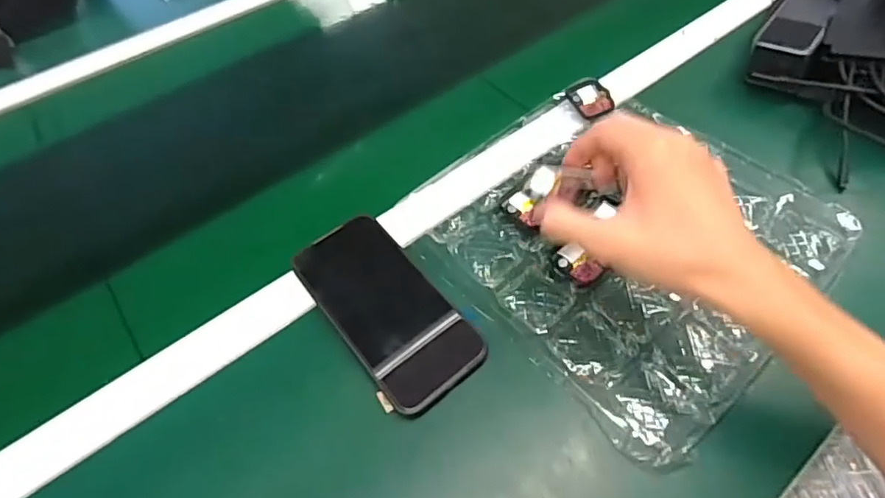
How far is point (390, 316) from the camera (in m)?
0.415
